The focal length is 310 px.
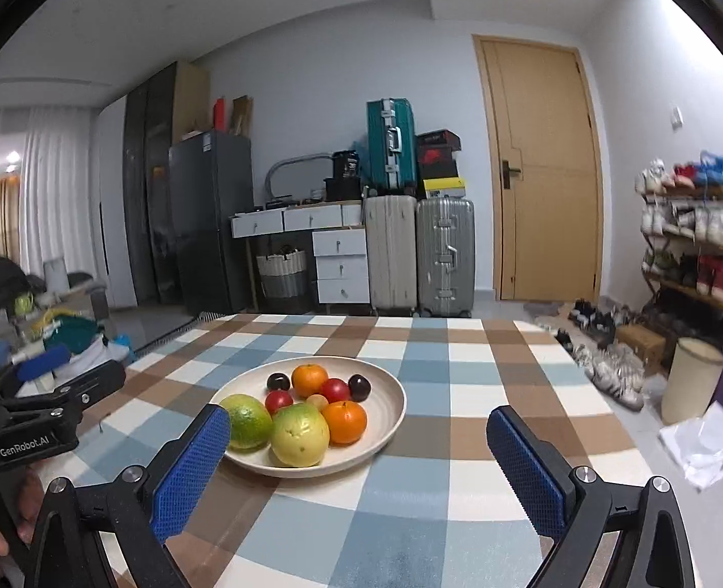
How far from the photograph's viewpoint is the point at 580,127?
1.727m

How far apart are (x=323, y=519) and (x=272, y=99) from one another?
2.827 m

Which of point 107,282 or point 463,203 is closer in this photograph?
point 463,203

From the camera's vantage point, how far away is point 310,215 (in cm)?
192.2

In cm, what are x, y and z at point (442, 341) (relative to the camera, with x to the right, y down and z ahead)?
(12.6, 7.3, 47.4)

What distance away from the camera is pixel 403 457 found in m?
0.235

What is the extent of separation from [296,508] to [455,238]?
171.9 cm

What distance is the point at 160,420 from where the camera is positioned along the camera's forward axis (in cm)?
28.2

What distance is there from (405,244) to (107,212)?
9.878ft

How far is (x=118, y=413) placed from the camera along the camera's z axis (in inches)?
11.09

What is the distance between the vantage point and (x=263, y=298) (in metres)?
2.289

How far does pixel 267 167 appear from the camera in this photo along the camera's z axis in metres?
2.366

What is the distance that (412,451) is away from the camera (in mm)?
241

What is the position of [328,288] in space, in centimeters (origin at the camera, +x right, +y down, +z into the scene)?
(-21.5, -3.5, 202.2)

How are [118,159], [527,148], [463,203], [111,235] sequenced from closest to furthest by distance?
[463,203]
[527,148]
[118,159]
[111,235]

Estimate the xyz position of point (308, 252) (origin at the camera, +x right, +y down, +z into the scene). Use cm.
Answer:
(-37.4, -29.2, 218.2)

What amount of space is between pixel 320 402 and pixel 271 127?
2.596 m

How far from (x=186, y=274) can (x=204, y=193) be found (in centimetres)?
66.7

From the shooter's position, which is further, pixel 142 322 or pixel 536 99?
pixel 142 322

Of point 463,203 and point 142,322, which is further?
point 142,322

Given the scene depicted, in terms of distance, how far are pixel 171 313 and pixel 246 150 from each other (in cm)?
154.6

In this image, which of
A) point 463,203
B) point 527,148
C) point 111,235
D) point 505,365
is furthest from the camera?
point 111,235

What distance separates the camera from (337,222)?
191.0 centimetres
